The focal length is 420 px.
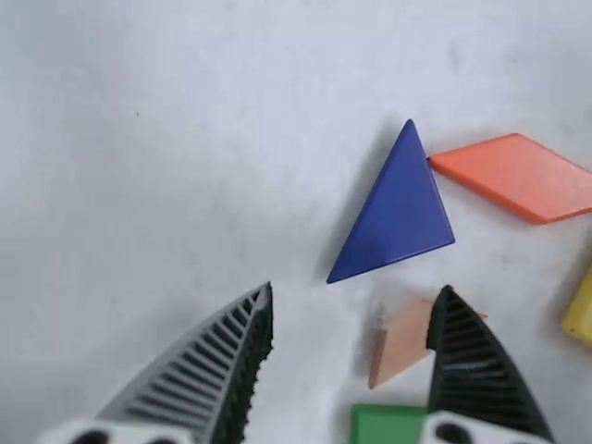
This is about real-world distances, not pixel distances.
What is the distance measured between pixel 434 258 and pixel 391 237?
19 millimetres

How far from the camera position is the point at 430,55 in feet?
0.50

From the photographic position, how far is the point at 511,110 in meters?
0.15

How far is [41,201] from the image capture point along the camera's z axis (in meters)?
0.15

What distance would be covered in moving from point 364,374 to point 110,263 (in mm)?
95

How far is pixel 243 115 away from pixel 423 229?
0.243 ft

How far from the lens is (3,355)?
142 millimetres

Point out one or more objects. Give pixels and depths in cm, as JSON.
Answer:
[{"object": "orange parallelogram", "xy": [518, 177], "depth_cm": 14.4}, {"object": "dark blue triangle", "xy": [398, 213], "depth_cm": 13.9}, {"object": "green square", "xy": [384, 425], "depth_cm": 13.7}]

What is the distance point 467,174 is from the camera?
0.472 ft

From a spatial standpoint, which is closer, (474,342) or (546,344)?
(474,342)

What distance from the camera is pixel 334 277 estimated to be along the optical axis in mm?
136

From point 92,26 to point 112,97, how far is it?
0.091 feet

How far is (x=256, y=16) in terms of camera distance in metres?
0.15

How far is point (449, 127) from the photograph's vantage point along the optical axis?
5.89 inches

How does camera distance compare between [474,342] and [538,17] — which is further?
[538,17]

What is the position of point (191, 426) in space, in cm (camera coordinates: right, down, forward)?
(-2.0, 3.8, 7.9)

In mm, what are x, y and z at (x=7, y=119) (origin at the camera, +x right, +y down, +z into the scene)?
(-103, -36, 149)
